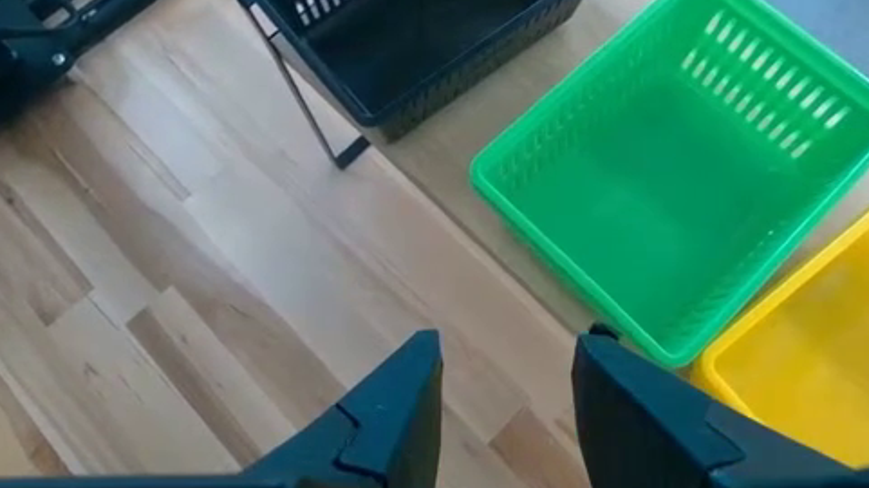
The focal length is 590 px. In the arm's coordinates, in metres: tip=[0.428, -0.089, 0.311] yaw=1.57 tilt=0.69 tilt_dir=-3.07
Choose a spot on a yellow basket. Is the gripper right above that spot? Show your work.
Yellow basket: pixel (868, 360)
Spot straight below the gripper: (497, 424)
Error right in the picture ≈ 0.174 m
Error up in the picture ≈ 0.022 m
Picture right, in the arm's axes = (cos(yaw), sin(yaw)) = (cos(1.57), sin(1.57)) = (0.001, 1.000)
Picture up, in the arm's axes = (-sin(yaw), cos(yaw)) = (-1.000, 0.001)
Move = error right × picture right + error up × picture up = 0.174 × (0.001, 1.000) + 0.022 × (-1.000, 0.001) = (-0.022, 0.174) m
New position = tip + move = (0.428, -0.089) + (-0.022, 0.174) = (0.406, 0.085) m
Length of the move = √((-0.022)² + 0.174²) = 0.175 m
Lined up (within 0.02 m)? 0.175 ≥ 0.02, so no
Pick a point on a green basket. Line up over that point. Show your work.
Green basket: pixel (680, 161)
Spot straight below the gripper: (497, 424)
Error right in the picture ≈ 0.095 m
Error up in the picture ≈ 0.123 m
Picture right, in the arm's axes = (cos(yaw), sin(yaw)) = (cos(1.57), sin(1.57)) = (0.001, 1.000)
Picture up, in the arm's axes = (-sin(yaw), cos(yaw)) = (-1.000, 0.001)
Move = error right × picture right + error up × picture up = 0.095 × (0.001, 1.000) + 0.123 × (-1.000, 0.001) = (-0.123, 0.095) m
New position = tip + move = (0.428, -0.089) + (-0.123, 0.095) = (0.305, 0.006) m
Length of the move = √((-0.123)² + 0.095²) = 0.155 m
Lined up already (within 0.02 m)? 0.155 ≥ 0.02, so no
